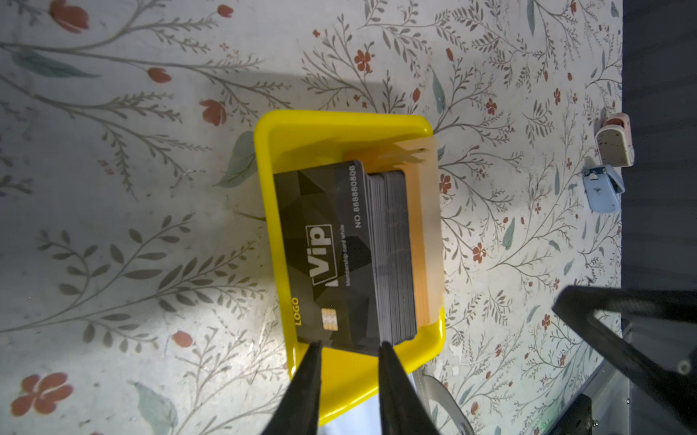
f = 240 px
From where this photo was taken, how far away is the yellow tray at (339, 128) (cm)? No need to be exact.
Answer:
The depth is 11 cm.
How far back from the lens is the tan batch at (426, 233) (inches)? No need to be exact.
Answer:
It's about 5 in away.
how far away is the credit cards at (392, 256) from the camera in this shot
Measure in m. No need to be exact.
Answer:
Roughly 0.12 m from the viewpoint.
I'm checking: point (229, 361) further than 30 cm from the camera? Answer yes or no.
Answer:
No
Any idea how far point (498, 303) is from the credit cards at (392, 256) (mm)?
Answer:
Straight line: 191 mm.
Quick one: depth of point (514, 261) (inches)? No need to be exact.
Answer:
Around 10 in.
